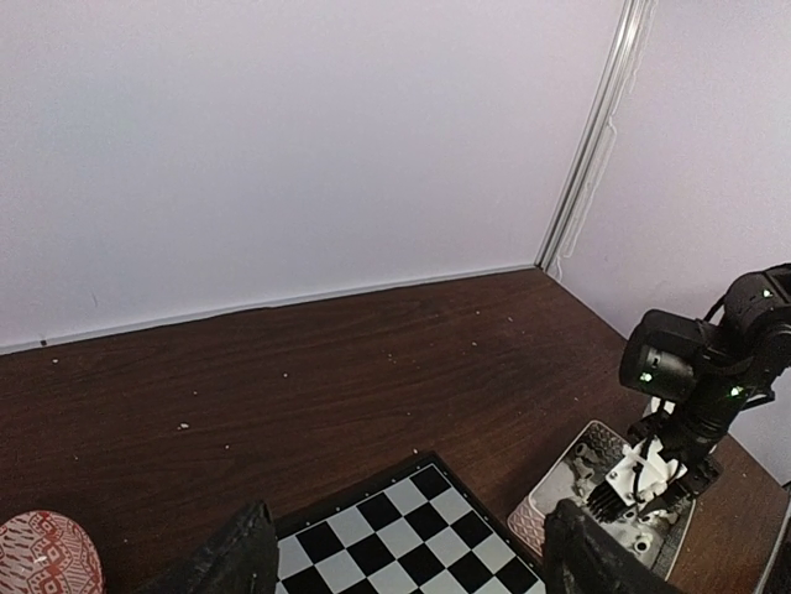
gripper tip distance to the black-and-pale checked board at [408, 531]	28 cm
